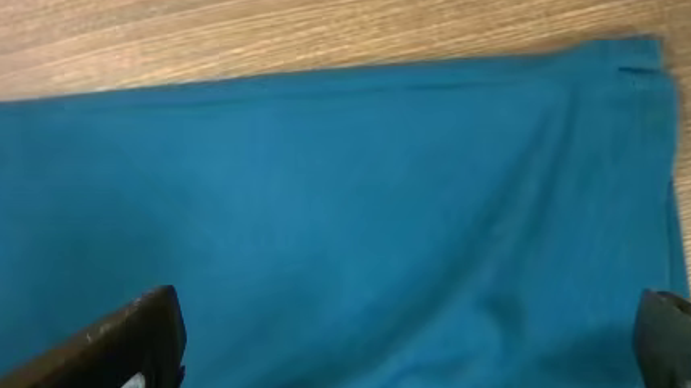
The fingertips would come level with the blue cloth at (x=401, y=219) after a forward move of 0.164 m.
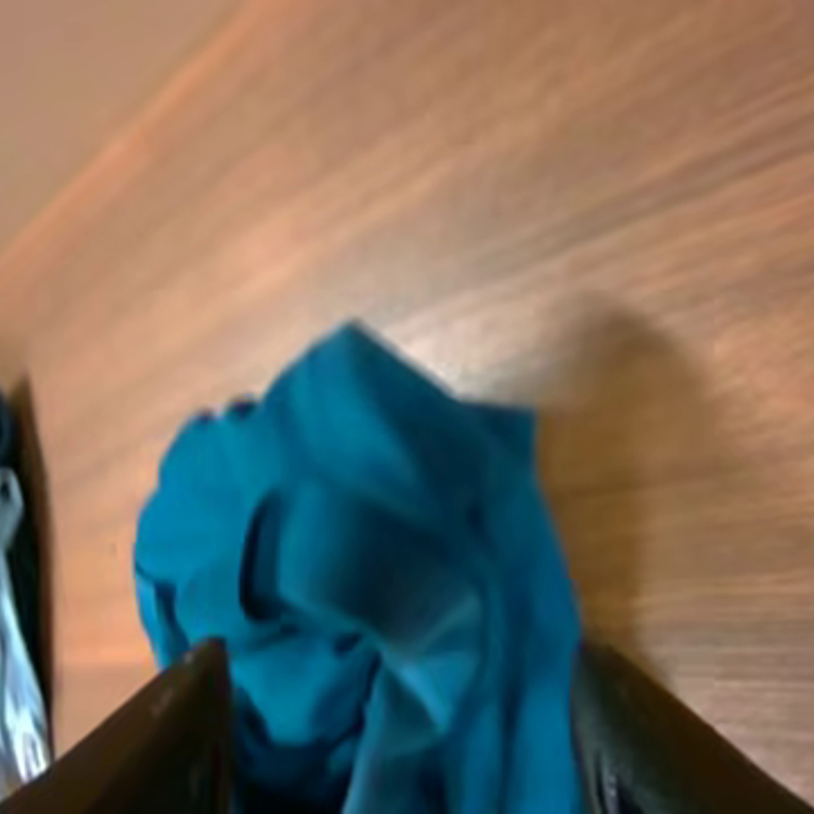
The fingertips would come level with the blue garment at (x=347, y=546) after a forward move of 0.116 m.
